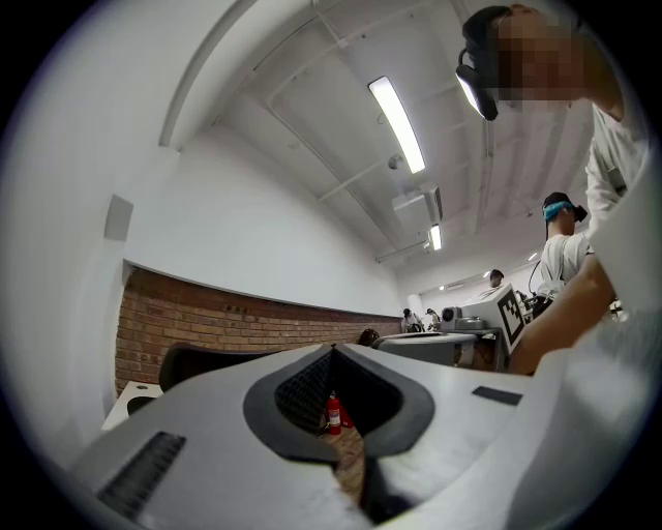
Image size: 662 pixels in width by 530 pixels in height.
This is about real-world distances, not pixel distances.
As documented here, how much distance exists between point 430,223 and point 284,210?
2.675 metres

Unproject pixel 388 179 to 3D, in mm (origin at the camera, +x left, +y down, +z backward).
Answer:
(-994, -1535, -2489)

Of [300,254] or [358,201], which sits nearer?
[300,254]

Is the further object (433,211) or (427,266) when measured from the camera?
(427,266)

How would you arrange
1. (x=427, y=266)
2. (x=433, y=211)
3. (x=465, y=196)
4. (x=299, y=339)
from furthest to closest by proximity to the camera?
(x=427, y=266), (x=465, y=196), (x=433, y=211), (x=299, y=339)

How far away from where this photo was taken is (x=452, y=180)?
2540 mm

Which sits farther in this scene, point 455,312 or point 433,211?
point 433,211

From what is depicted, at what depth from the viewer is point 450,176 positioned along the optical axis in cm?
244.7

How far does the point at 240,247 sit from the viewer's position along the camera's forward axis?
1.247 metres

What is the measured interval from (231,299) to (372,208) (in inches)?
116.98

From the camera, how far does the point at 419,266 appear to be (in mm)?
4996

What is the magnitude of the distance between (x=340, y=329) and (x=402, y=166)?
111.39 inches

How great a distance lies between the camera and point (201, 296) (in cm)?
95.7

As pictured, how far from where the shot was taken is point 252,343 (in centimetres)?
116.7

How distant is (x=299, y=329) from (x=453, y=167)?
3795 millimetres

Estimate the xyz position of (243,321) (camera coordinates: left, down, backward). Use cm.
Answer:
(75.1, 47.3, -117.0)

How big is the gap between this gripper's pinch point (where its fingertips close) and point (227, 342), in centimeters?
132.8

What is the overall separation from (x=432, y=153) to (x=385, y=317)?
11.670 feet

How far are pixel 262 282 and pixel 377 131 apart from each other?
245.1 centimetres

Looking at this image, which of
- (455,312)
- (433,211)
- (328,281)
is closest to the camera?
(455,312)

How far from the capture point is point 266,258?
1.450m

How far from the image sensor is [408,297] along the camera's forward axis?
501.7 centimetres

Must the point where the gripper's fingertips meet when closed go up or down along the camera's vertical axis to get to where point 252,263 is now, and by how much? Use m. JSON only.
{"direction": "up", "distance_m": 0.072}

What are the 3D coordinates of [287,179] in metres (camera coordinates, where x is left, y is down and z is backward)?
(0.661, -1.247, -2.044)

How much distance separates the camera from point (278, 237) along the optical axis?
1647 mm

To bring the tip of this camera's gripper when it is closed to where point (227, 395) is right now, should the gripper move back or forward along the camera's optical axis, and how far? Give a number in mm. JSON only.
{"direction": "back", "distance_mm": 65}

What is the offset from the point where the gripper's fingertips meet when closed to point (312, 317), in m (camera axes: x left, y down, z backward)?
(0.252, 0.586, -1.745)
